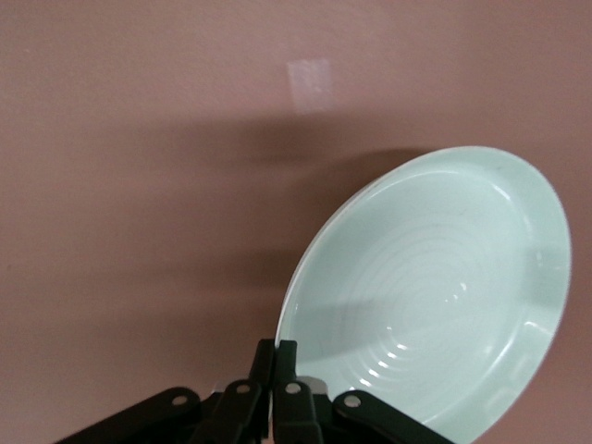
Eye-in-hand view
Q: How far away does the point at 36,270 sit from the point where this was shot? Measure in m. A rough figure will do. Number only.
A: 0.25
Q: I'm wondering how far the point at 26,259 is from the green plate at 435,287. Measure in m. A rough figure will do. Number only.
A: 0.27
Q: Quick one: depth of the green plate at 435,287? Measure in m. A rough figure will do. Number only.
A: 0.19
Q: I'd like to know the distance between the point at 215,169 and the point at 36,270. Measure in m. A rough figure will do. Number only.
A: 0.15
